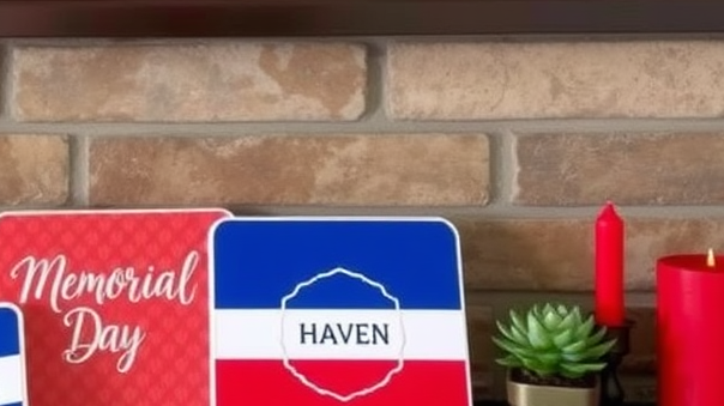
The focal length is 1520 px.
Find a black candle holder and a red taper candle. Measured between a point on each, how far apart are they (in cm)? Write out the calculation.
Black candle holder: at (615, 400), depth ≈ 87.8 cm
Red taper candle: at (609, 268), depth ≈ 87.4 cm
Offset across the image ≈ 7.7 cm
Depth offset = 87.8 - 87.4 = 0.4 cm
Straight-line distance = sqrt(offset across the image^2 + depth offset^2) = sqrt(7.7^2 + 0.4^2) = 7.7 cm
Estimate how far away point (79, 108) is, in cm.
95.0
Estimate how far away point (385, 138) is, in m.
0.95
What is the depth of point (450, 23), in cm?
91.1
